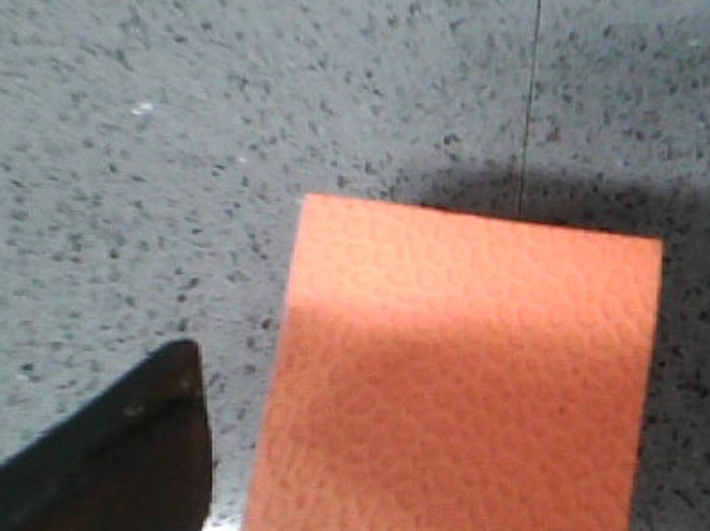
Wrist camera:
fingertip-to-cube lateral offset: Left: 6 mm.
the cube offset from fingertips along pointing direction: 20 mm.
